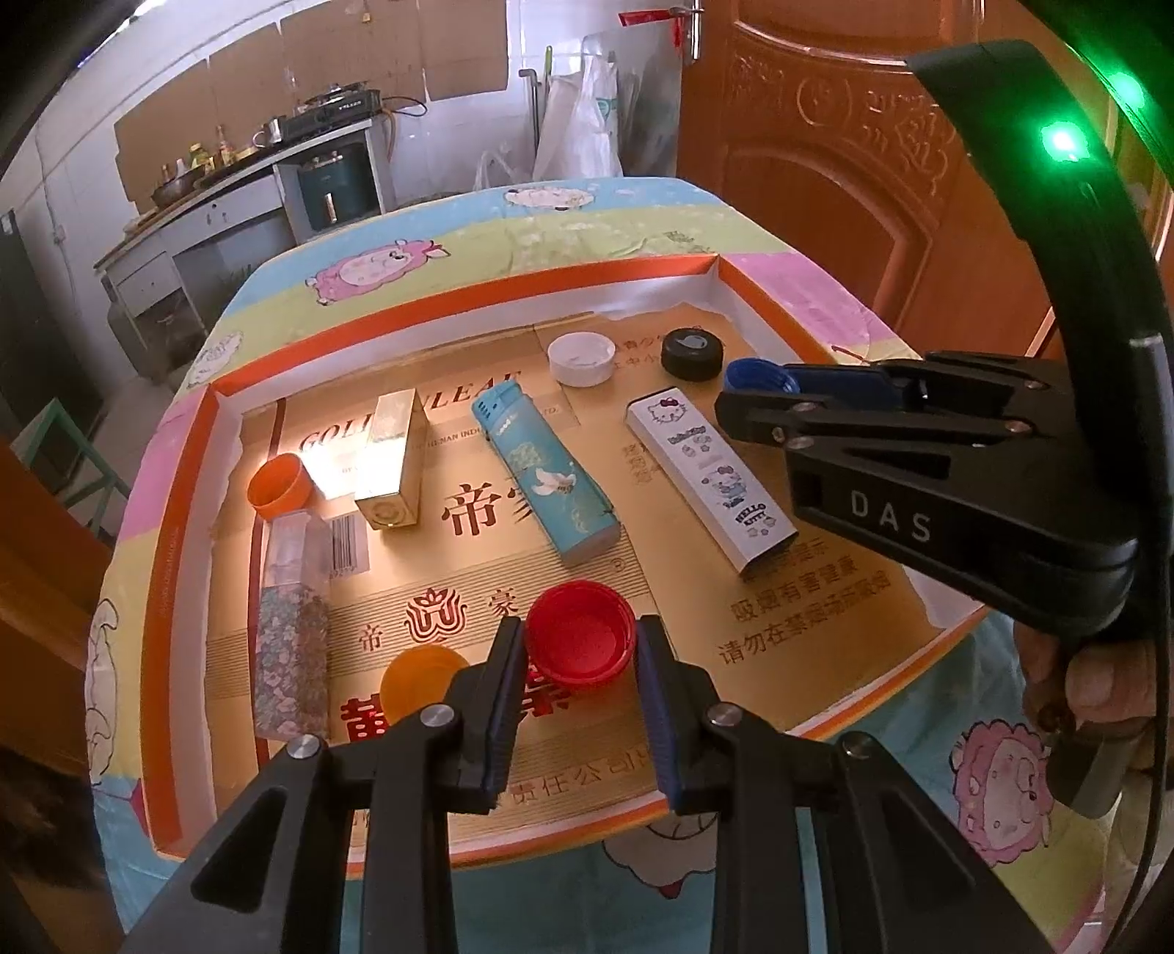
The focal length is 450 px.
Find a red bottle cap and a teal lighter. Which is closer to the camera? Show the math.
Red bottle cap: at (580, 627), depth ~ 12.3 cm
Teal lighter: at (560, 492), depth ~ 15.0 cm
Compare the depths: 12.3 < 15.0
Answer: red bottle cap
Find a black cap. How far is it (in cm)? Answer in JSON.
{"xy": [690, 352], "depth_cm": 19.3}
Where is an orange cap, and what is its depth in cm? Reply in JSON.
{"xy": [417, 677], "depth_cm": 11.8}
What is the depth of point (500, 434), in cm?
16.6
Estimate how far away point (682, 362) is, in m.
0.194
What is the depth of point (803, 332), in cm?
18.1
